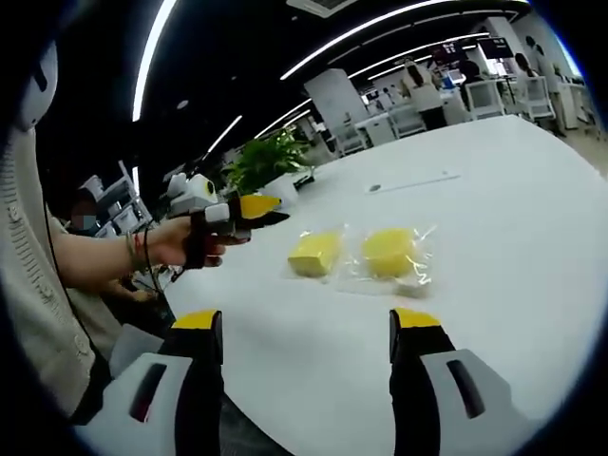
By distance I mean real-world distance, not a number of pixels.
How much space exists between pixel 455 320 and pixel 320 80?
6094 millimetres

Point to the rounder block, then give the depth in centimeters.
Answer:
(388, 252), 26.3 centimeters

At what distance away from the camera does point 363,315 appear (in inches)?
9.38

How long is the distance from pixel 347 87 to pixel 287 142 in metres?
5.267

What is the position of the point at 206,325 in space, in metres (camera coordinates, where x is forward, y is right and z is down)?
(0.085, -0.051, 0.052)

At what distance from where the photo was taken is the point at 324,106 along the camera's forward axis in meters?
4.875

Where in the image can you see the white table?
(532,237)

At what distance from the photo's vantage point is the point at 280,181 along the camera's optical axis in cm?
82.5

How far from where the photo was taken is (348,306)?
0.874 feet

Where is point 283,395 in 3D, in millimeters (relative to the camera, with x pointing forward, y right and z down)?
(180, -27, 210)

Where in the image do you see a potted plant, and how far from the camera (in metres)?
[271,163], 0.783 metres

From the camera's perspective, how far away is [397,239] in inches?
10.59

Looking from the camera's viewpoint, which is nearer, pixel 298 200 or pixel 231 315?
pixel 231 315

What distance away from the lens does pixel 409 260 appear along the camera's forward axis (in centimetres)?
24.3

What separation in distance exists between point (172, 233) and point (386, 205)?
0.440m

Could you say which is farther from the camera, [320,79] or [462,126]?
[320,79]

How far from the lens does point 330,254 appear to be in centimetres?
36.1

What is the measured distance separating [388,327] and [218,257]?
28.3 centimetres

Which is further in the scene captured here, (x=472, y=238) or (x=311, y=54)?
(x=311, y=54)

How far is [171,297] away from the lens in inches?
26.62

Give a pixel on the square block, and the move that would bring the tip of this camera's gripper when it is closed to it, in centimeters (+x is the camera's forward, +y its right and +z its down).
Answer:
(315, 254), offset (22.5, 0.8, -0.4)
